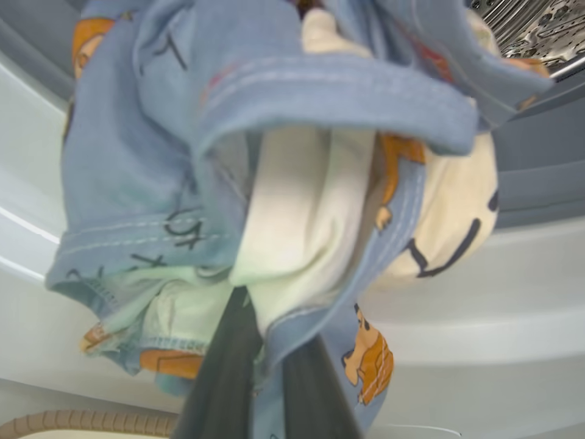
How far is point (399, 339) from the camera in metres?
0.16

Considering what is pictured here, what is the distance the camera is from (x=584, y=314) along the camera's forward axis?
14.3 centimetres

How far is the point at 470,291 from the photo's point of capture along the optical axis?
0.14m

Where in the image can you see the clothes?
(264,183)

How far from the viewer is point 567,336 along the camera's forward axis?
0.477ft

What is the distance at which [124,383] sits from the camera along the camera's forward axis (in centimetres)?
21.5

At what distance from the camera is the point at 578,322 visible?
5.66 inches

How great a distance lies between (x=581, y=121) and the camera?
0.12 m
